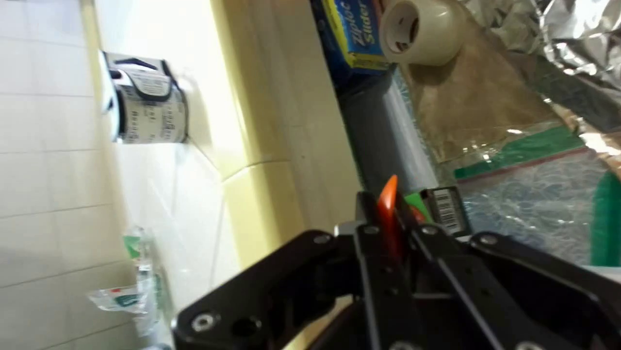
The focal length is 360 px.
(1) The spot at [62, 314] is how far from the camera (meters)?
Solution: 0.59
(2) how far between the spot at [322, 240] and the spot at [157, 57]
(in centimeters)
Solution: 34
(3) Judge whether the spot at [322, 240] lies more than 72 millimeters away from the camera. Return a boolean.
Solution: true
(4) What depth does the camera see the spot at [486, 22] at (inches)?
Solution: 11
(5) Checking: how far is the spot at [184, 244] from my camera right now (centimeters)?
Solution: 36
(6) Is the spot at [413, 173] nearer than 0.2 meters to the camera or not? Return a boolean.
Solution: false
